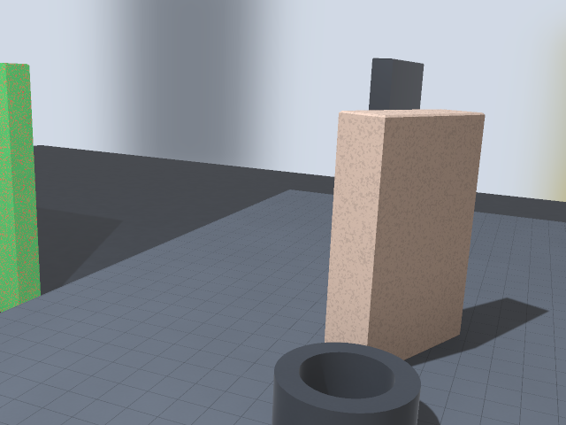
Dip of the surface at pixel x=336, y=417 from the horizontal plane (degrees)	90
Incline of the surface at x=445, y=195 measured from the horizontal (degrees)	90
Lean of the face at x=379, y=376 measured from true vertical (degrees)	0
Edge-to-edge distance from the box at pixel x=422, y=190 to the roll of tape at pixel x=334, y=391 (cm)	1
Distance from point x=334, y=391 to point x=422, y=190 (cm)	8
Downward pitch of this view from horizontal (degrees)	13
